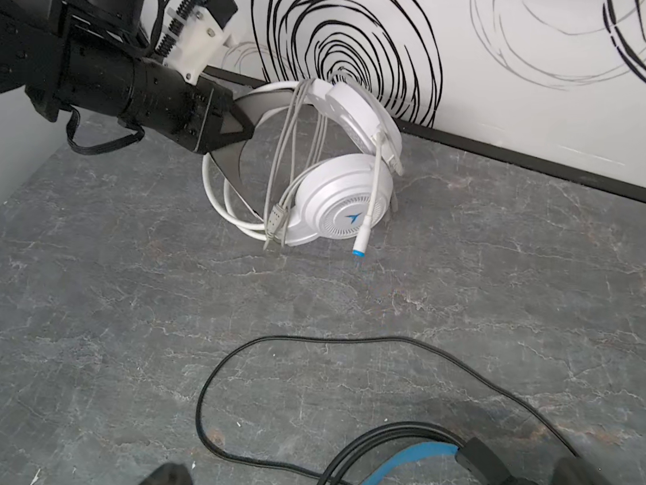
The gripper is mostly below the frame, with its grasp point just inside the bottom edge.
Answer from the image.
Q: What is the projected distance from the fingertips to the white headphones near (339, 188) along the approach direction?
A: That'd be 0.273 metres.
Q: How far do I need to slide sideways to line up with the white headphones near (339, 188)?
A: My estimate is 0.025 metres to the left.
